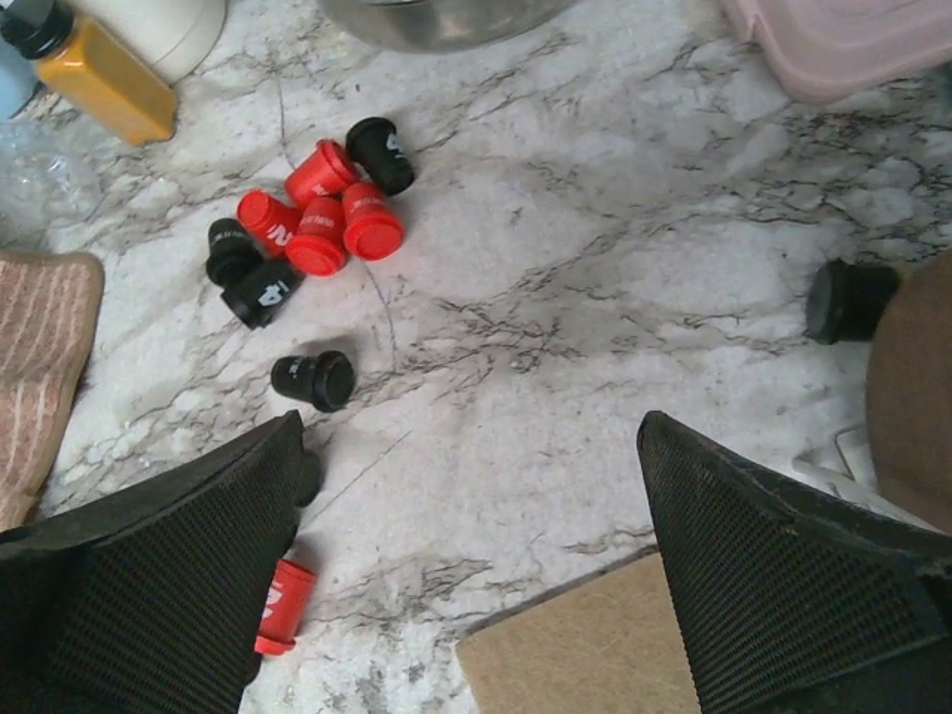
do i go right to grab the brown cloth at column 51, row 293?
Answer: No
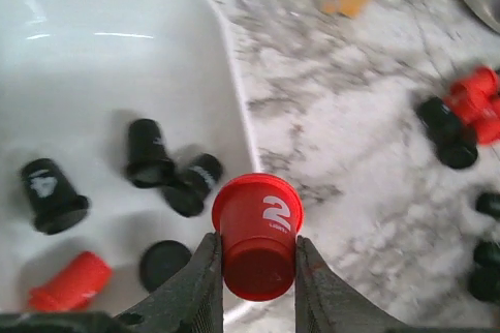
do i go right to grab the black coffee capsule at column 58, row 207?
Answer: No
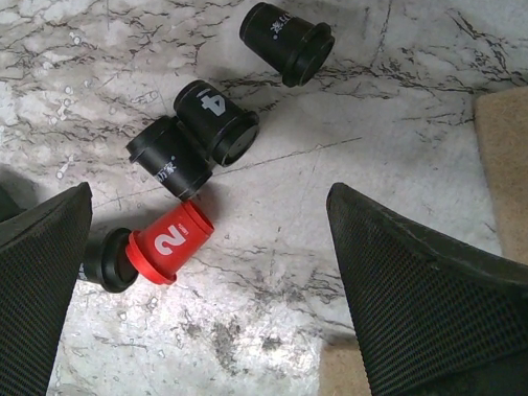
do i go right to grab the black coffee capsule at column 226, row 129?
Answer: Yes
